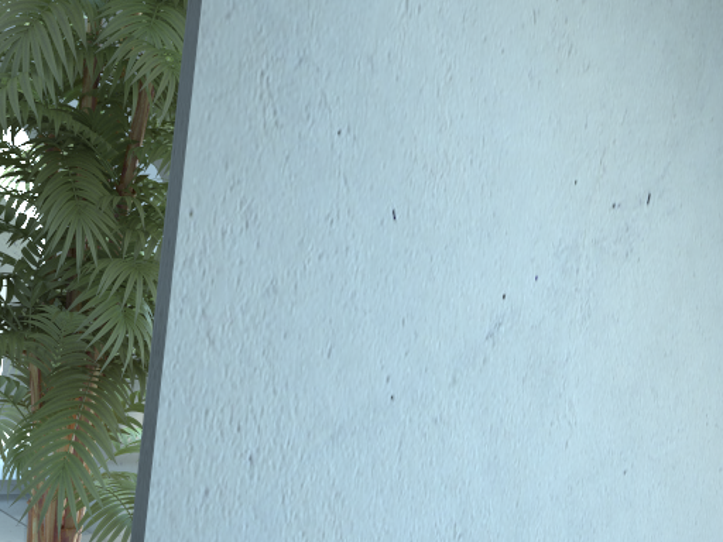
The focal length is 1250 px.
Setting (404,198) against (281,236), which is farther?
(404,198)

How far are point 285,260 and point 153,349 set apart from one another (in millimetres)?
184

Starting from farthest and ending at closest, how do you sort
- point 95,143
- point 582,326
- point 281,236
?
point 582,326, point 281,236, point 95,143

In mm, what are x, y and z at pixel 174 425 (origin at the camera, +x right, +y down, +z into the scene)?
(-203, 168, 1367)

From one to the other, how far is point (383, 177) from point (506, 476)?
1.48 feet

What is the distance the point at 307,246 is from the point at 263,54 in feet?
0.73

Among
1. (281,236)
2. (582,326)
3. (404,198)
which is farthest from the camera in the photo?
(582,326)

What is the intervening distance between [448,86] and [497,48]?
0.10 meters

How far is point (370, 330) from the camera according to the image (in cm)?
151

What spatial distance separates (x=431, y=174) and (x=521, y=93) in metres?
0.18

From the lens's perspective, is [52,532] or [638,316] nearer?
[52,532]

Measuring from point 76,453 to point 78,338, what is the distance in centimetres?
12

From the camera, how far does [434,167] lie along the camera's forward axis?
1.55 metres

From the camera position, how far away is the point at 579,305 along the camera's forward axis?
1723 millimetres

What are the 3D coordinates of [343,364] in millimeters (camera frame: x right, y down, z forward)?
(-21, 112, 1495)

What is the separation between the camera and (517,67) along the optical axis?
162 cm

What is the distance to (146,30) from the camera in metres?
1.33

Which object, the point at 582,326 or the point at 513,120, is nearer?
the point at 513,120

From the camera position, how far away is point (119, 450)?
1349 mm

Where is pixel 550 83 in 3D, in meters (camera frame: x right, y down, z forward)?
(0.25, -0.25, 1.66)

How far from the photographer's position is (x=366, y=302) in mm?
1507

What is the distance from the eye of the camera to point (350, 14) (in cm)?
146

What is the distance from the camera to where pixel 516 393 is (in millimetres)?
1665
